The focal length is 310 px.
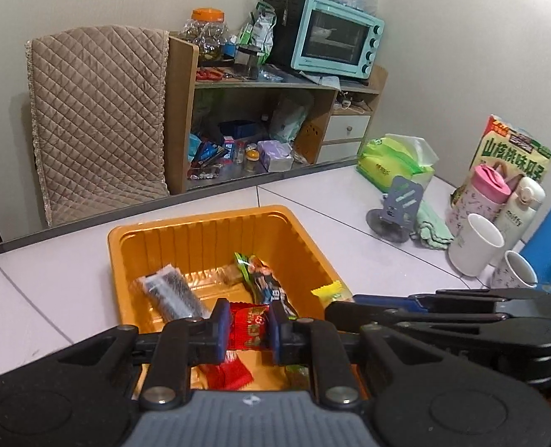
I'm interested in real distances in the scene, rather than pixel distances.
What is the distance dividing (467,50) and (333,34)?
0.537 metres

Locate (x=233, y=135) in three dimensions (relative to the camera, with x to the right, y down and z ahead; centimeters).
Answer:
(-16.2, -34.7, 117.9)

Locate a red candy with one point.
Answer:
[251,327]

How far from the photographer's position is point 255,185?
0.532 meters

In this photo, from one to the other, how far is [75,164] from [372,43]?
1.230m

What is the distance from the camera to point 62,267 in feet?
1.021

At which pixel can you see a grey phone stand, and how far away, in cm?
(399, 212), 47.7 cm

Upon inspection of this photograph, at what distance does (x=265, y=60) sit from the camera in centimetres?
110.2

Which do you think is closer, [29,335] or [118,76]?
[29,335]

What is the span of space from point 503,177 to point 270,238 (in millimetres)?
558

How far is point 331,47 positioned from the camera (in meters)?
1.072

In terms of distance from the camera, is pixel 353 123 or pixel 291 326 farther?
pixel 353 123

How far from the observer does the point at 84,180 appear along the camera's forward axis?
2.815 ft

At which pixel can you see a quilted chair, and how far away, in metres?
(96, 112), 0.771 metres

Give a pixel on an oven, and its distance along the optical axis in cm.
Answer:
[336, 37], 106.5 cm

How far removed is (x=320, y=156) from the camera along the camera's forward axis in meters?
1.285

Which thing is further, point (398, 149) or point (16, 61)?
point (16, 61)

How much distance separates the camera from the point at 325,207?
1.739ft

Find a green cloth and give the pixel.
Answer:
(430, 229)

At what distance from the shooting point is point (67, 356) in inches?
2.59

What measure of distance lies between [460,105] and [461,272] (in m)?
0.851

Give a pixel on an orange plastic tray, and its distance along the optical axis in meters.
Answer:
(142, 237), 0.306 meters

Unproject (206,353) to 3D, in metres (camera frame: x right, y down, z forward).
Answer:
(-0.022, 0.043, 0.094)
